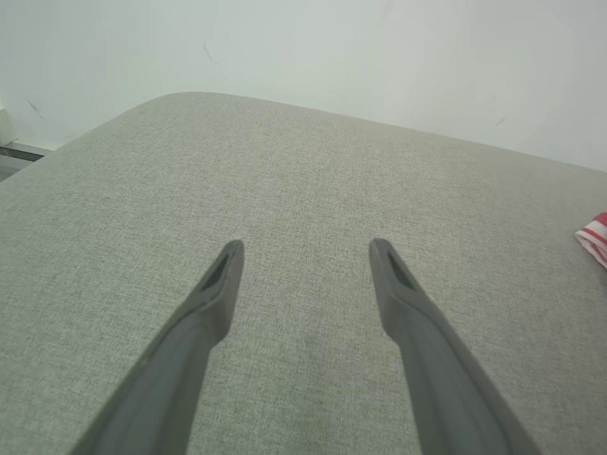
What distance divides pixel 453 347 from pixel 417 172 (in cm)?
27.2

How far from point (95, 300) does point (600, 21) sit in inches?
30.41

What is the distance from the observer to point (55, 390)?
0.457 feet

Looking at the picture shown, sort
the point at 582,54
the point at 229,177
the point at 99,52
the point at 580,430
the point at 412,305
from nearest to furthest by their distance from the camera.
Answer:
the point at 412,305 < the point at 580,430 < the point at 229,177 < the point at 582,54 < the point at 99,52

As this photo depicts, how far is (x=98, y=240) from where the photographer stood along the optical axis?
20.8cm

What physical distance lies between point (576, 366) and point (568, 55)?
1.906 feet

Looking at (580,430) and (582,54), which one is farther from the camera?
(582,54)

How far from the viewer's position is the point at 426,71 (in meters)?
0.56

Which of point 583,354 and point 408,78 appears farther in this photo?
point 408,78

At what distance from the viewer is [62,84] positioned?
2.206ft

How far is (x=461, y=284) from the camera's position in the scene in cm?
20.7

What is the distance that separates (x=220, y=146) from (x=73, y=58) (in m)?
0.58

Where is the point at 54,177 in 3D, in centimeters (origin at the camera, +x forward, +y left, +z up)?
(26.4, 22.0, 4.5)

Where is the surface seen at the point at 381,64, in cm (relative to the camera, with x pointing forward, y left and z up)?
(56.5, -14.2, 29.8)

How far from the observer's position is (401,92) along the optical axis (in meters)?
0.59

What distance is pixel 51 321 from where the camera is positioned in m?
0.16

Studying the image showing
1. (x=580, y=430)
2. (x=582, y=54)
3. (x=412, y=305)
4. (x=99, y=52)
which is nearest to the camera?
(x=412, y=305)

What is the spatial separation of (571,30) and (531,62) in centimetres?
6.9

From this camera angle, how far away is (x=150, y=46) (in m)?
0.60

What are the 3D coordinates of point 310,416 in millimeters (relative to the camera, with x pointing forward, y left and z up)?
(145, -4, -93)

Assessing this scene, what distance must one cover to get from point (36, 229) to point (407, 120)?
0.60 meters

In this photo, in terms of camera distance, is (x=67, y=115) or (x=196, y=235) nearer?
(x=196, y=235)

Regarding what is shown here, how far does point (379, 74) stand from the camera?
57.6cm
